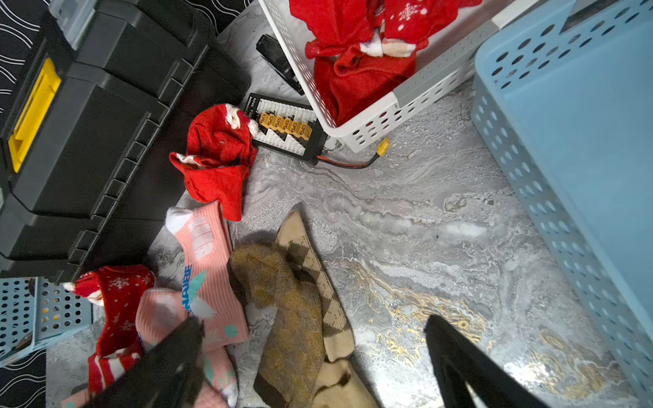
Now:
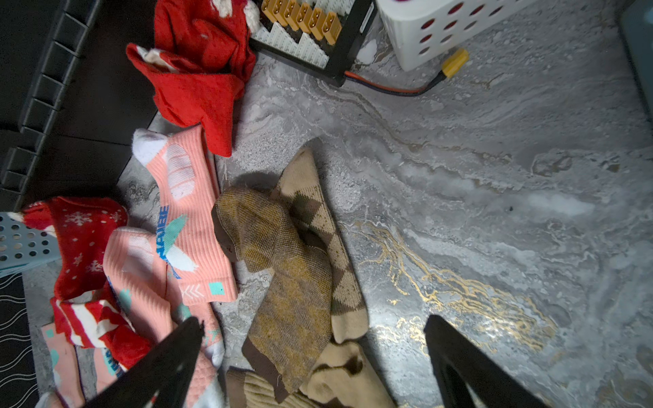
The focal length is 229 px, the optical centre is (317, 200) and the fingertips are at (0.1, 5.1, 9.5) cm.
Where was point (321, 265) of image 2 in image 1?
[312, 295]
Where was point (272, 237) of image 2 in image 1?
[274, 277]
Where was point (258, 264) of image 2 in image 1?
[264, 301]
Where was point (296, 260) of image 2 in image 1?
[292, 293]
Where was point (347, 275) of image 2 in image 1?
[333, 303]
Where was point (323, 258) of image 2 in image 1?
[313, 290]
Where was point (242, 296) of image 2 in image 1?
[252, 336]
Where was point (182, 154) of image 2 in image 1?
[204, 223]
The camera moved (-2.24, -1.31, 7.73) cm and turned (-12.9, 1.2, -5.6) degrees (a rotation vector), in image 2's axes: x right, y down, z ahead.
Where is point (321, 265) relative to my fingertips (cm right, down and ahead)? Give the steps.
In image 1: (312, 295)
Lens distortion: small, but non-square pixels can throw off triangulation
Depth ≈ 20.0 cm
Right of the camera ≈ 0.4 cm
Down from the camera ≈ 5.3 cm
Offset = (right, down, depth) - fingertips = (0.4, 5.3, 20.0) - (0.1, 5.1, 9.5) = (0.3, 0.2, 10.5) cm
Between the fingers? no
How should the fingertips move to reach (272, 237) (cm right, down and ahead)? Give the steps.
In image 1: (274, 277)
Lens distortion: small, but non-square pixels can throw off triangulation
Depth ≈ 20.7 cm
Right of the camera ≈ -4.1 cm
Down from the camera ≈ 3.1 cm
Offset = (right, down, depth) - fingertips = (-4.1, 3.1, 20.7) - (0.1, 5.1, 9.5) = (-4.2, -2.0, 11.2) cm
Between the fingers? no
